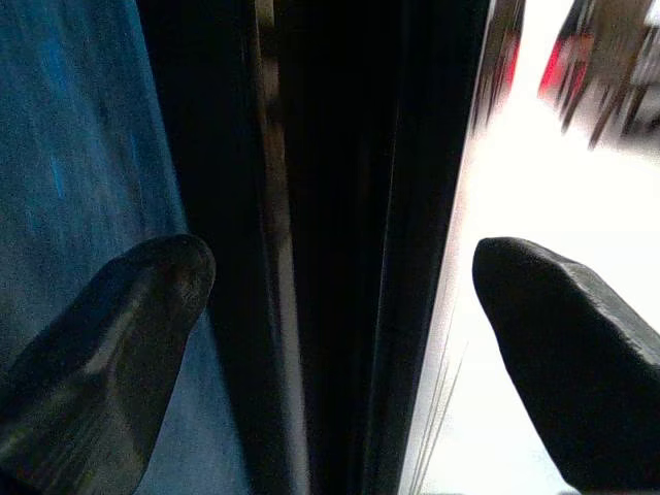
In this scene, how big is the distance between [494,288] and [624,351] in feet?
0.107

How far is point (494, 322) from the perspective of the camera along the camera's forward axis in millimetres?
91

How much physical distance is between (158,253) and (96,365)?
2.8 centimetres

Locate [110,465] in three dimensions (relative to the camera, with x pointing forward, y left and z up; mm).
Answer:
(62, 32, -33)

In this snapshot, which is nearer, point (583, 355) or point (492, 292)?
point (583, 355)

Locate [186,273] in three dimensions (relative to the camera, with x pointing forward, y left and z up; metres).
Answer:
(0.084, 0.029, -0.006)

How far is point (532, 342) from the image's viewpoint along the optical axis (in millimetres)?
80

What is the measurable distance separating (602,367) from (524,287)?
0.024 metres

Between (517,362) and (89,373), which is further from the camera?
(517,362)

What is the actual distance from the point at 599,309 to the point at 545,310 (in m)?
0.011

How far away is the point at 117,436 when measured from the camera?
62 millimetres

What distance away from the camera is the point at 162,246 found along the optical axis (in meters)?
0.083

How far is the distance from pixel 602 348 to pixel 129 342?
2.80 inches

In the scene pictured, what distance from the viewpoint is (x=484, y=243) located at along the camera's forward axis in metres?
0.070

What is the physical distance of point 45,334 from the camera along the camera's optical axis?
0.205ft

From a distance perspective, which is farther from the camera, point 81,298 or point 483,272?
point 483,272

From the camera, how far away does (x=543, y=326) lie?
7.7cm

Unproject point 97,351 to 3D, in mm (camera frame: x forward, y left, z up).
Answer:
(58, 32, -15)

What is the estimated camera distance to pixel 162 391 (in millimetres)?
78

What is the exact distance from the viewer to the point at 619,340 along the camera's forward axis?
63mm

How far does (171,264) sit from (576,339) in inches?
2.83
